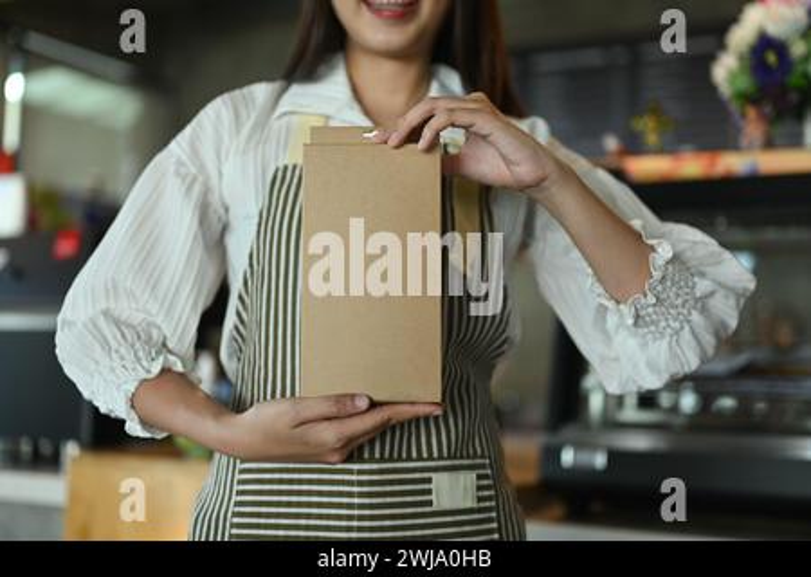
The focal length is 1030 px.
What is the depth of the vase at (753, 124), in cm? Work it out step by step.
Edge pixels: (754, 105), (754, 149)
True size ≈ 6.2 cm
Size in the image = 149 - 105 = 44 px
Depth = focal length × true size / size in the image = 1030 × 6.2 / 44 = 145.1 cm
